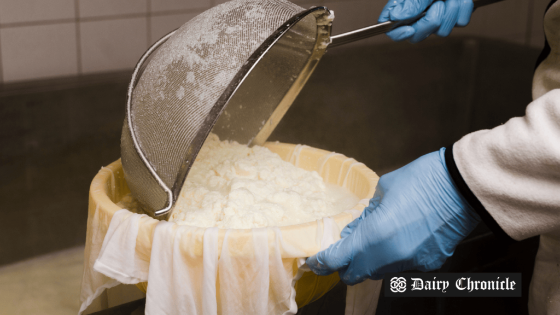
**What's the camera's distance to the blue nitrile glove @ (402, 225)?**
Approx. 719mm.

**Tell me the distance from the camera to the knit cuff of sleeve.**
Approx. 698mm.

**distance the spot at pixel (543, 153) and the blue nitrile glove @ (402, 225)**
Approx. 160mm.

**Could you check if the white cheesecloth is closer to the camera than 300mm? Return a boolean.**
False

**What's the z-distance of the spot at pixel (436, 229) from the camera?**
Approx. 724mm.

